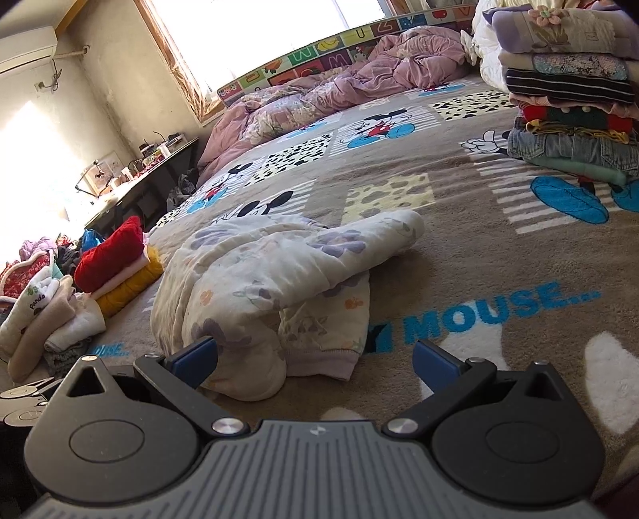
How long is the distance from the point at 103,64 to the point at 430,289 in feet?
8.796

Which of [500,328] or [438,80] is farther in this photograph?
[438,80]

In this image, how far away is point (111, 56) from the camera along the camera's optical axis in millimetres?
1408

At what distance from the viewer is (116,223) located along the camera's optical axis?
1.264 m

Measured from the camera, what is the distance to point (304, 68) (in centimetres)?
145.2

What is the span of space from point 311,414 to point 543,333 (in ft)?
0.641

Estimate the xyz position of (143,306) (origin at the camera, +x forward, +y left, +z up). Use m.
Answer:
(0.506, 0.334, -0.069)

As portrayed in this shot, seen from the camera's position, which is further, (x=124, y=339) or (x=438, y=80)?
(x=438, y=80)

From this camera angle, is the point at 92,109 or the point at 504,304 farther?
the point at 92,109

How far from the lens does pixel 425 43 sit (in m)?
1.039

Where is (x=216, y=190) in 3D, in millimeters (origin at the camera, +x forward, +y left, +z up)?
(987, 350, 282)

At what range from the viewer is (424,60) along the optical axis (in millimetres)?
1024

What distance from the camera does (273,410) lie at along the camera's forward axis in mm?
237

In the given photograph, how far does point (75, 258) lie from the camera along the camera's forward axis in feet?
3.534

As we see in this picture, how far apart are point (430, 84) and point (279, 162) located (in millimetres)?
773

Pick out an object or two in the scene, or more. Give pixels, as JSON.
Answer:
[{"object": "desk", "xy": [143, 188]}]

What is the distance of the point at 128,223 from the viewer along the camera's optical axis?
1.966 ft

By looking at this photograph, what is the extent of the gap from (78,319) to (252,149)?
1133mm
